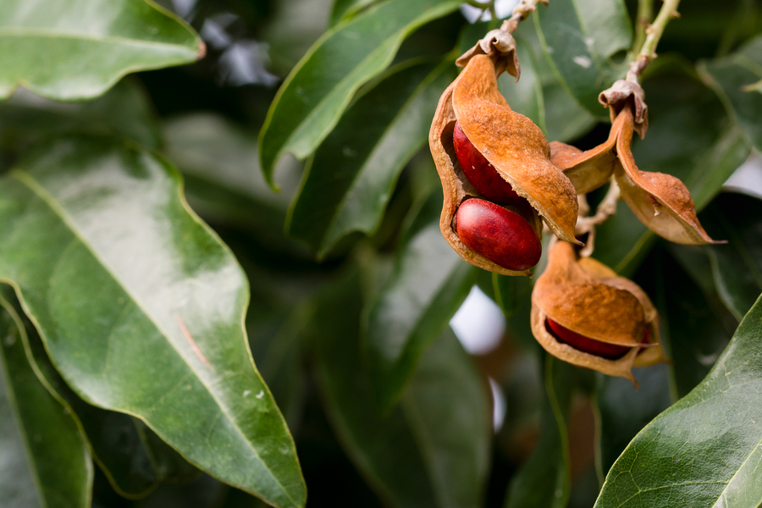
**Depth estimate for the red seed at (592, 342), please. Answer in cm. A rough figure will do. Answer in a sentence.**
The estimated depth of the red seed at (592, 342) from the camera is 18 cm.

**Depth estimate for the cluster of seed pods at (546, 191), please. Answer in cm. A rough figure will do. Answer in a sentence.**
The estimated depth of the cluster of seed pods at (546, 191) from the camera is 15 cm.

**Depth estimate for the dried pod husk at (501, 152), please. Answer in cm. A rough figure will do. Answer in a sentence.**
The estimated depth of the dried pod husk at (501, 152) from the camera is 16 cm.

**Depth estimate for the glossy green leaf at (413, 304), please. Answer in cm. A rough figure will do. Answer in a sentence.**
The estimated depth of the glossy green leaf at (413, 304) from the camera is 24 cm.

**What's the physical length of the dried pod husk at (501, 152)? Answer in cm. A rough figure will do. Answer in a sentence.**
The length of the dried pod husk at (501, 152) is about 4 cm.

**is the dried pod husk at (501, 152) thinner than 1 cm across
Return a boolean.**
False

